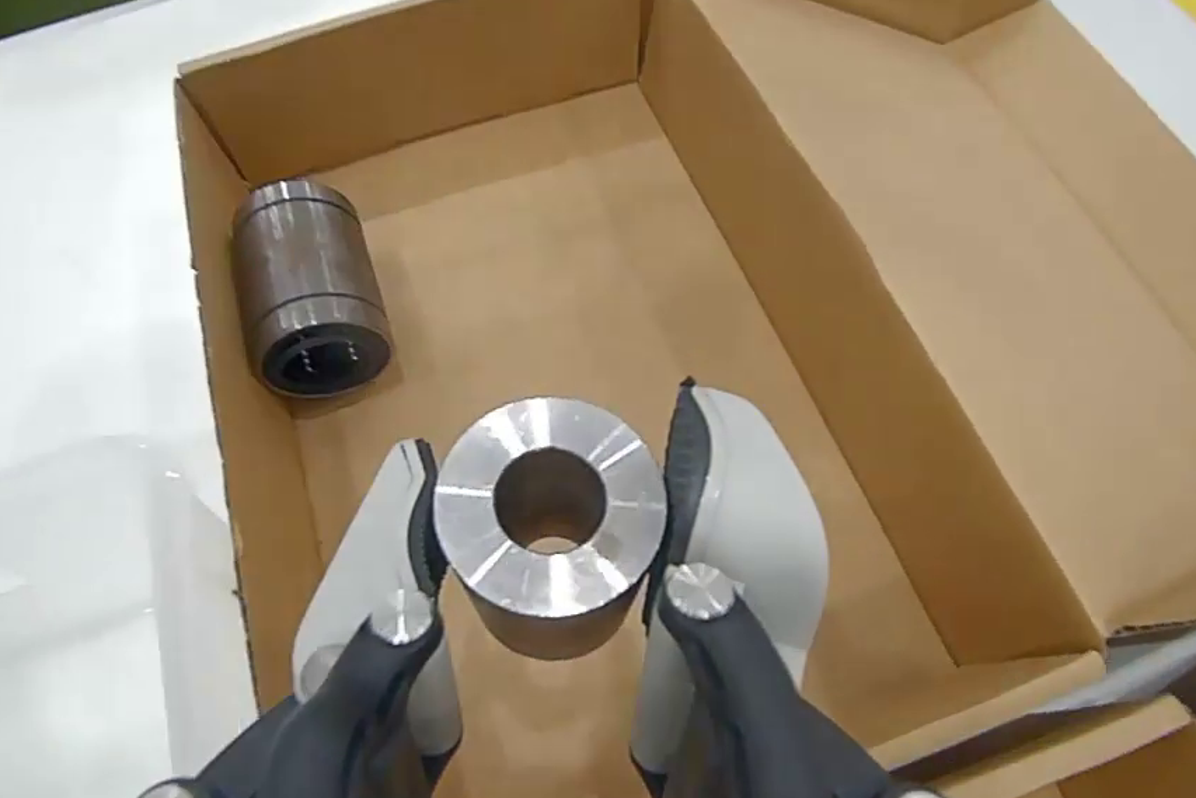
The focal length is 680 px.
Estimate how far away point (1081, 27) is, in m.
1.27
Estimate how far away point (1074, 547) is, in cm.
17.5
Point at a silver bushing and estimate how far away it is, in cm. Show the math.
Position in the image: (543, 605)
Edge pixels: (461, 580), (657, 461)
Apparent size = √((657 - 461)² + (580 - 461)²) = 229 px
Physical size ≈ 3.6 cm
Distance from the camera = focal length · physical size / apparent size = 680 · 3.6 / 229 = 10.7 cm
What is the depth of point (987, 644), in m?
0.21
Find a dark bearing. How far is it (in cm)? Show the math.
Position in the image: (311, 291)
Edge pixels: (278, 182), (332, 397)
Apparent size = √((332 - 278)² + (397 - 182)²) = 222 px
Physical size ≈ 8.4 cm
Distance from the camera = focal length · physical size / apparent size = 680 · 8.4 / 222 = 25.7 cm
